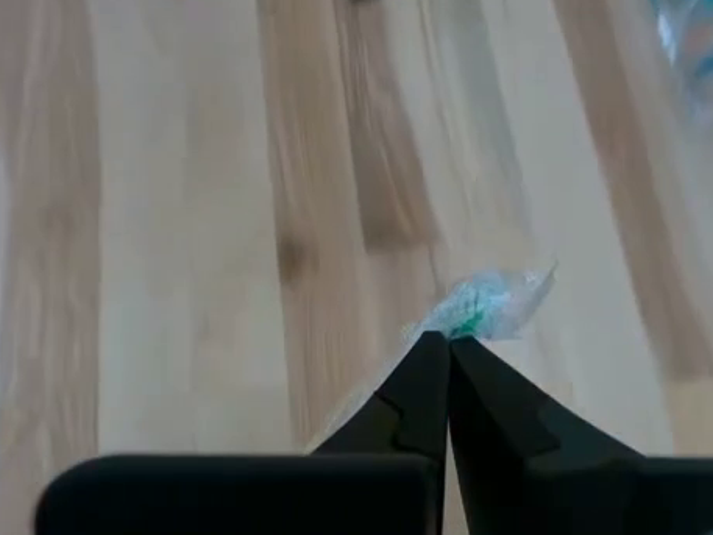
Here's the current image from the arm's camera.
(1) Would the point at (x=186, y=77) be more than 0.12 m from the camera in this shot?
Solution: yes
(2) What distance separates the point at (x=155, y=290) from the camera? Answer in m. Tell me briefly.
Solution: Roughly 0.256 m.
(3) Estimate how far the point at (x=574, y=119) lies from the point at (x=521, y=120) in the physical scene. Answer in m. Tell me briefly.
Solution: approx 0.030 m
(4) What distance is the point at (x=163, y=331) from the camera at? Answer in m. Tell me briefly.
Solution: About 0.250 m from the camera.
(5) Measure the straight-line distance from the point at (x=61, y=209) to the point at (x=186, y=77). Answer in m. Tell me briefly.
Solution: 0.096 m
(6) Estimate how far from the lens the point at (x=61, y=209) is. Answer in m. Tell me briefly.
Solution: Roughly 0.270 m from the viewpoint.
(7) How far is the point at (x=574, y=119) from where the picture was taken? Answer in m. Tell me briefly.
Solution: Around 0.272 m.
